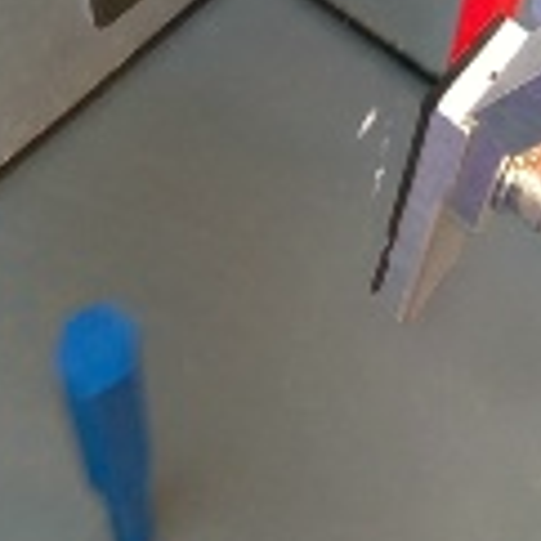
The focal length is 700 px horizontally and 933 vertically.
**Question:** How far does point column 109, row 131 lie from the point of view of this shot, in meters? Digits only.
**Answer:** 0.364

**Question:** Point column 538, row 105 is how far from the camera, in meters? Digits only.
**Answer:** 0.099

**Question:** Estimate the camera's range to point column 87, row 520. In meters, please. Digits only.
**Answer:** 0.266

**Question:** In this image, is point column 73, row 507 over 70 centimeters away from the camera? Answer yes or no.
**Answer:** no

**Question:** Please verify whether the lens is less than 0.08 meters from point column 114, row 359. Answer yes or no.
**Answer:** no

